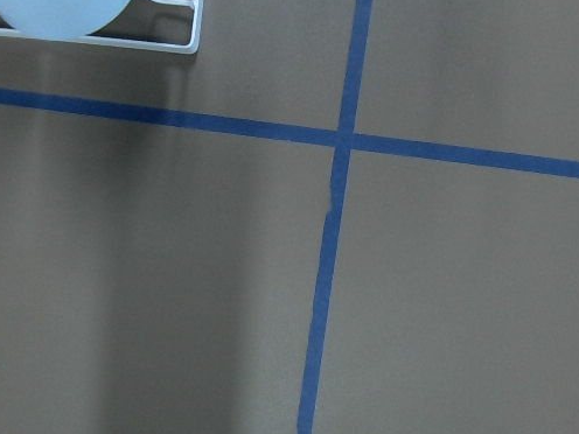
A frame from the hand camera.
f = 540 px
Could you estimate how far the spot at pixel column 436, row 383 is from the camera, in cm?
It's roughly 33.3 centimetres from the lens.
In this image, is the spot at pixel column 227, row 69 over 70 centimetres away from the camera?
nope
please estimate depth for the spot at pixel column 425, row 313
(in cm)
About 33.0 centimetres.
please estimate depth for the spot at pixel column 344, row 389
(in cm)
The camera is 33.5 centimetres from the spot at pixel column 344, row 389.
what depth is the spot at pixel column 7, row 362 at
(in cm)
Depth: 34.2 centimetres.
